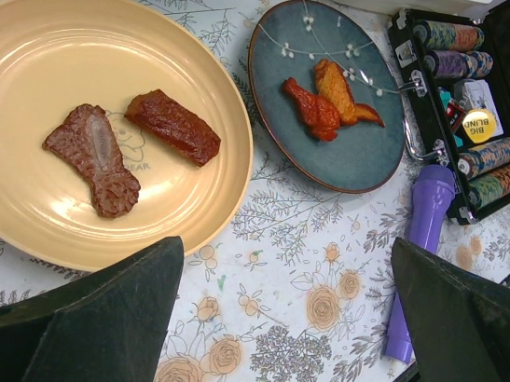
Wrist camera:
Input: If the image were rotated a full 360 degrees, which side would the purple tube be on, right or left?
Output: right
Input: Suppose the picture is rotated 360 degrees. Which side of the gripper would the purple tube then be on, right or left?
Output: right
